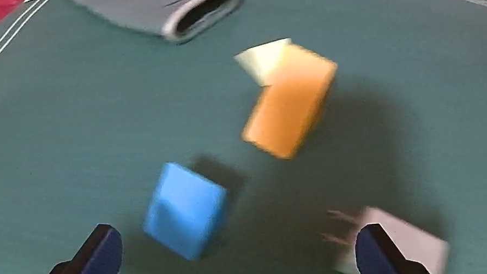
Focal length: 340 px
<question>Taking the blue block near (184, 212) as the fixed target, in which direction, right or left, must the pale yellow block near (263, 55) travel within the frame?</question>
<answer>left</answer>
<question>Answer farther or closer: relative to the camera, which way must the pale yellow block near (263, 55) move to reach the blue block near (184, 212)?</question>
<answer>closer</answer>
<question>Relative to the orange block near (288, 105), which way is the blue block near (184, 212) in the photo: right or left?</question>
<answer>left</answer>
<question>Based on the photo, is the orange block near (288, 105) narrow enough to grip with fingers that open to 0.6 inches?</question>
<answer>No.</answer>
